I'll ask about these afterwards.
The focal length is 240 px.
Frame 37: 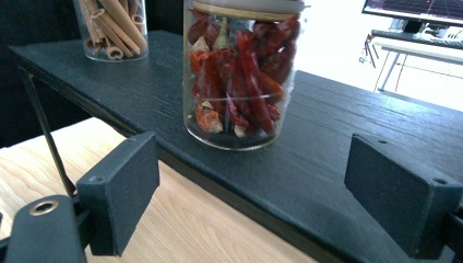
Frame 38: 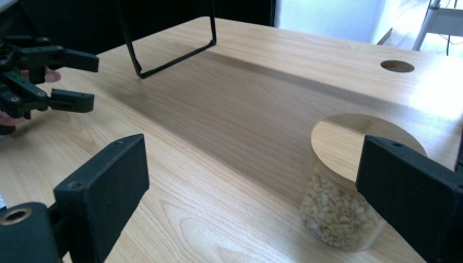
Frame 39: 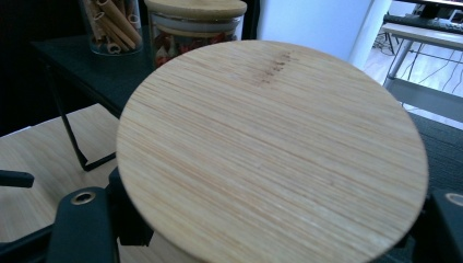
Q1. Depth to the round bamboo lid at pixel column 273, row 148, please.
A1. 6.8 centimetres

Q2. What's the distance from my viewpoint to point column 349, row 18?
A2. 145.8 centimetres

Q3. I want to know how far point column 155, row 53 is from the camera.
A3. 16.6 centimetres

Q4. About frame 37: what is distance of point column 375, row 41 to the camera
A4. 120.8 centimetres

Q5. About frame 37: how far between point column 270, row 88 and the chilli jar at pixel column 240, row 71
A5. 2.0 centimetres

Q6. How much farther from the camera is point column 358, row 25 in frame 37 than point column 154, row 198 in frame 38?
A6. 123.1 centimetres

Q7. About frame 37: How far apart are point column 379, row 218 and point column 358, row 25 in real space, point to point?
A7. 171.1 centimetres

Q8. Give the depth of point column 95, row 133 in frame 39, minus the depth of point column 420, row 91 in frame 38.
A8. 16.1 centimetres

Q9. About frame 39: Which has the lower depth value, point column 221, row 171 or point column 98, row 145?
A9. Point column 221, row 171

